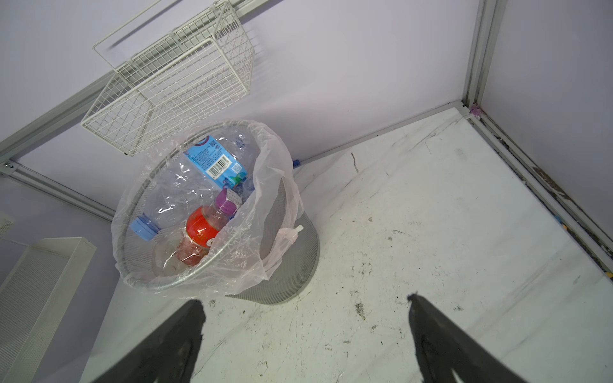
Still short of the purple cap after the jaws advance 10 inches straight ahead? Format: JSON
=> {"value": false}
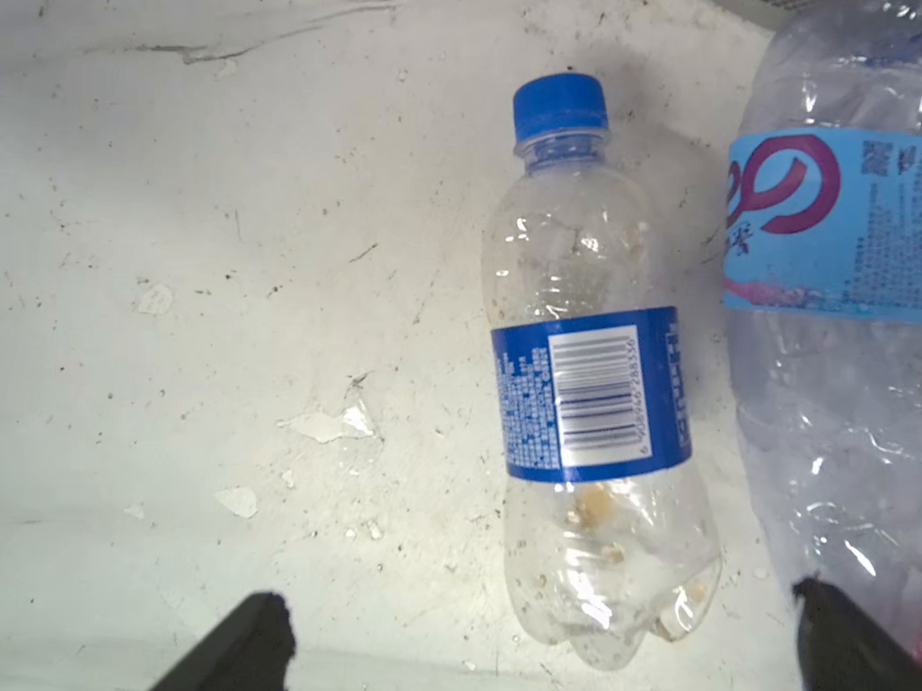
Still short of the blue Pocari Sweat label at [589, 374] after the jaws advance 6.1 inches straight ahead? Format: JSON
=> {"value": false}
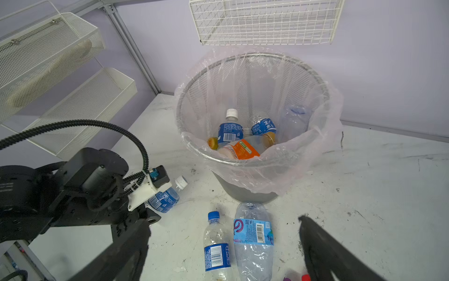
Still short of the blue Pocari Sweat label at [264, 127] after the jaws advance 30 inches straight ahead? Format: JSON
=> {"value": false}
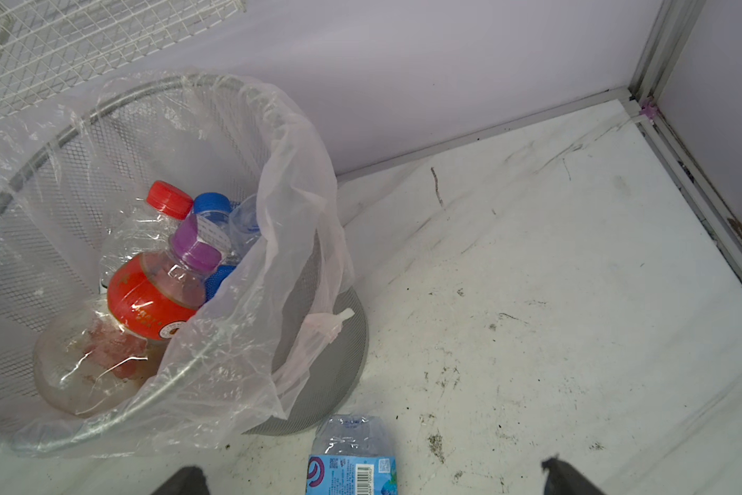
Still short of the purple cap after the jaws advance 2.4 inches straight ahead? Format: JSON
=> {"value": true}
